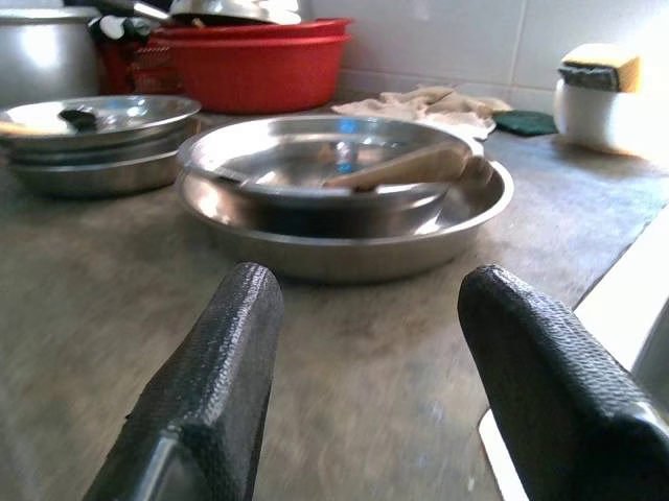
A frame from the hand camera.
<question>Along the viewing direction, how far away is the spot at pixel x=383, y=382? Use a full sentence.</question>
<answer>From where the picture was taken, the spot at pixel x=383, y=382 is about 15.0 centimetres away.</answer>
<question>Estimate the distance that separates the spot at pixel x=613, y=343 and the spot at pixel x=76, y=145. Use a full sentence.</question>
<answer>The spot at pixel x=76, y=145 lies at a distance from the spot at pixel x=613, y=343 of about 31.1 centimetres.</answer>
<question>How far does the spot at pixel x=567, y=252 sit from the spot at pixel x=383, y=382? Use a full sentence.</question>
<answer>The distance from the spot at pixel x=383, y=382 to the spot at pixel x=567, y=252 is 14.5 centimetres.</answer>
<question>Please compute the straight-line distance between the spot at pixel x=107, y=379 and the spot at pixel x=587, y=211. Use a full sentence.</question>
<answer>Measured point to point, the spot at pixel x=107, y=379 and the spot at pixel x=587, y=211 are 29.0 centimetres apart.</answer>
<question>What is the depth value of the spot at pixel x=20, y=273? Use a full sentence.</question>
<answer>From the lens, the spot at pixel x=20, y=273 is about 21.5 centimetres away.</answer>
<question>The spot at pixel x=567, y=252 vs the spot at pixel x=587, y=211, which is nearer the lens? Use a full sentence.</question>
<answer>Checking the spot at pixel x=567, y=252 against the spot at pixel x=587, y=211, the one with less depth is the spot at pixel x=567, y=252.</answer>
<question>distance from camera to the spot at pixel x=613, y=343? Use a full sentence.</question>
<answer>The distance between the lens and the spot at pixel x=613, y=343 is 16.7 centimetres.</answer>
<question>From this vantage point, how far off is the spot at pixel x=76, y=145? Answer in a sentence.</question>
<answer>The camera's distance to the spot at pixel x=76, y=145 comes out to 27.0 centimetres.</answer>
